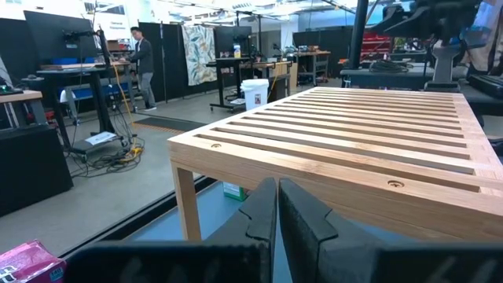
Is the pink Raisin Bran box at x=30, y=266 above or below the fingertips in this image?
below
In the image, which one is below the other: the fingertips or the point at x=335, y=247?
the point at x=335, y=247
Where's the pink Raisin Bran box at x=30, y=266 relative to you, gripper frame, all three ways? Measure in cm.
left 15.2 cm; down 7.2 cm; forward 2.7 cm
